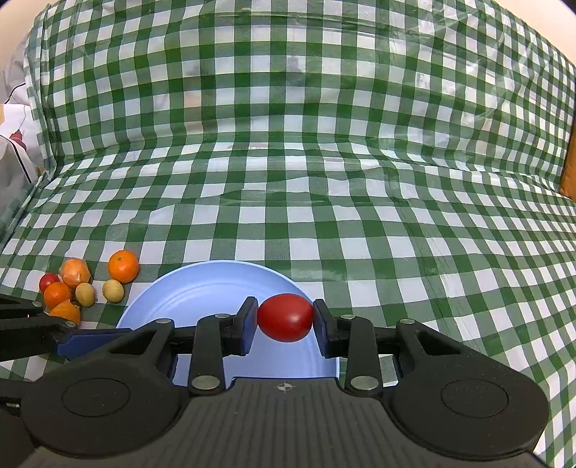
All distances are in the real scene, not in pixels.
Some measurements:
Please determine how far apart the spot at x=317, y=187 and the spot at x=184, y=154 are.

23.9 centimeters

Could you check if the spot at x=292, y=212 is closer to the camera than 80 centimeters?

yep

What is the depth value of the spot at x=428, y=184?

40.6 centimeters

